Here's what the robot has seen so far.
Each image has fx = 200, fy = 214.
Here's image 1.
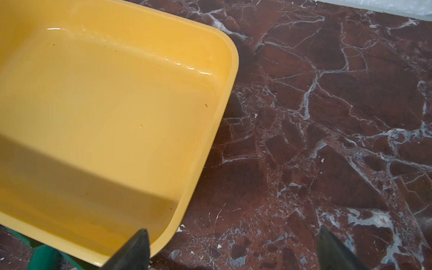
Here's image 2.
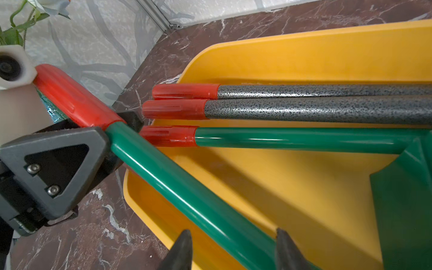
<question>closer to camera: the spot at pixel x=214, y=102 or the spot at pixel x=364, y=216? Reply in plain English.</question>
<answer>It's the spot at pixel x=364, y=216.</answer>
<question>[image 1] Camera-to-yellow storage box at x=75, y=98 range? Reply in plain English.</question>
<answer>Roughly 30.4 centimeters from the viewpoint.</answer>
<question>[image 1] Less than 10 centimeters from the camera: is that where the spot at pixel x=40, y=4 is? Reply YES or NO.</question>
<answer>NO</answer>
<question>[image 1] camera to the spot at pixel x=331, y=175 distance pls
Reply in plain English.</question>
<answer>The camera is 24.9 centimeters from the spot at pixel x=331, y=175.</answer>
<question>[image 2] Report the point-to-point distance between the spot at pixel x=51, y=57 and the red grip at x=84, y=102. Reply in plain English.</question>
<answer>Straight line: 51.6 centimeters.</answer>
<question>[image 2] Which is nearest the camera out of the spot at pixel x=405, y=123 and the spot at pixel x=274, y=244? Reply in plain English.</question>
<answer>Closer: the spot at pixel x=274, y=244</answer>
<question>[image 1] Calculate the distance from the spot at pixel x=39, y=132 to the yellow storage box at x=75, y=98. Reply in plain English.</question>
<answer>My estimate is 6.0 centimeters.</answer>
